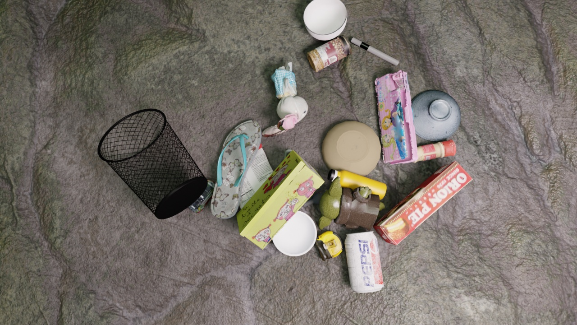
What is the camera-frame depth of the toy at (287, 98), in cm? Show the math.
Edge pixels: (291, 62), (280, 134)
True size across the line of sight ≈ 18.9 cm
Size in the image = √((291 - 280)² + (134 - 62)²) = 73 px
Focal length ≈ 410 px
Distance = focal length · true size / size in the image = 410 · 18.9 / 73 = 106.2 cm
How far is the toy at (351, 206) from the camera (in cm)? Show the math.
Edge pixels: (319, 204), (384, 205)
True size across the line of sight ≈ 15.7 cm
Size in the image = √((384 - 319)² + (205 - 204)²) = 65 px
Distance = focal length · true size / size in the image = 410 · 15.7 / 65 = 99.0 cm
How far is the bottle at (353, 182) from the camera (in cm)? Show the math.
Edge pixels: (328, 173), (386, 192)
True size across the line of sight ≈ 14.9 cm
Size in the image = √((386 - 328)² + (192 - 173)²) = 61 px
Distance = focal length · true size / size in the image = 410 · 14.9 / 61 = 100.1 cm
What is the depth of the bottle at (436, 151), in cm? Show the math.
Edge pixels: (417, 153), (456, 147)
True size across the line of sight ≈ 9.8 cm
Size in the image = √((456 - 417)² + (153 - 147)²) = 39 px
Distance = focal length · true size / size in the image = 410 · 9.8 / 39 = 103.0 cm
